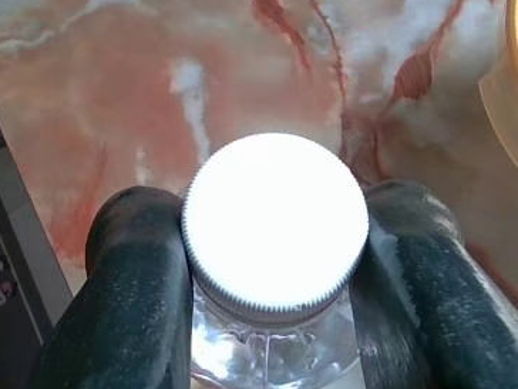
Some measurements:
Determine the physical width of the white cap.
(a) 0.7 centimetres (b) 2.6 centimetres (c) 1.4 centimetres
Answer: (b)
